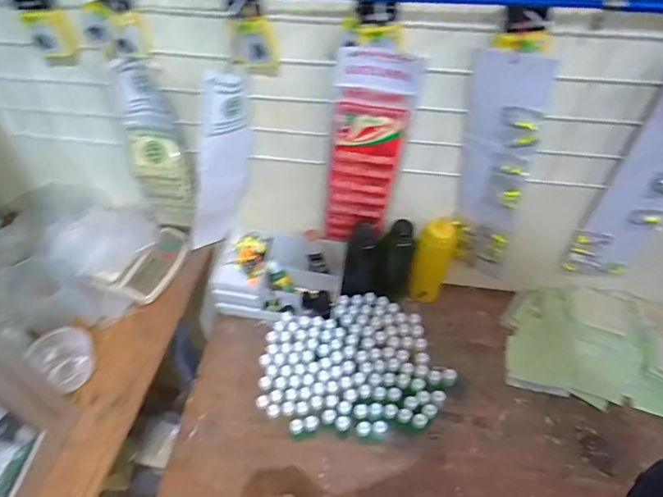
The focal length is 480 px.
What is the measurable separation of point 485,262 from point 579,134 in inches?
10.00

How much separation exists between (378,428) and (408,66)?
20.81 inches

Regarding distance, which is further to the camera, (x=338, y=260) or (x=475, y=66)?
(x=338, y=260)

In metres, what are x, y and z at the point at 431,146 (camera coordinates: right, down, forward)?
(0.149, -0.155, 0.736)

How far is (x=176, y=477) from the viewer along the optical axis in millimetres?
724

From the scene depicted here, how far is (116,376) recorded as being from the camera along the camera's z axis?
28.63 inches

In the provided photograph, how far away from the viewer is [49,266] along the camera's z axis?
803 mm

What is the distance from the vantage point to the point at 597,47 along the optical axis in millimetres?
603

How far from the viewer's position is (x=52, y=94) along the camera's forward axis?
76.9cm

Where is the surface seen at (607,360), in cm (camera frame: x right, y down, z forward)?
(46.9, 19.1, 85.4)

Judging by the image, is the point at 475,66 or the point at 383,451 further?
the point at 383,451

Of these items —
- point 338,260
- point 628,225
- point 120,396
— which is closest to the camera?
point 120,396

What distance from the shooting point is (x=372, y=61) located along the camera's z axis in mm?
630

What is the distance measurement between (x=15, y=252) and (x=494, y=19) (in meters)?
0.817

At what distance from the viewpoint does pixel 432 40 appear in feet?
2.039

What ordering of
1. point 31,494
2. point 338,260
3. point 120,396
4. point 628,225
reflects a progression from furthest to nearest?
point 338,260
point 628,225
point 120,396
point 31,494

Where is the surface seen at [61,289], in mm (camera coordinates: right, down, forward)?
(-469, 70, 794)

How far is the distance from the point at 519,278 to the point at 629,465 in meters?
0.328

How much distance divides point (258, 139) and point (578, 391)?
67.9 cm

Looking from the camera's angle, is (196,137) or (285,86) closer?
(285,86)

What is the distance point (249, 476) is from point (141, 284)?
367 millimetres

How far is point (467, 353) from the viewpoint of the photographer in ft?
2.910

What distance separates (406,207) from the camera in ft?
2.699
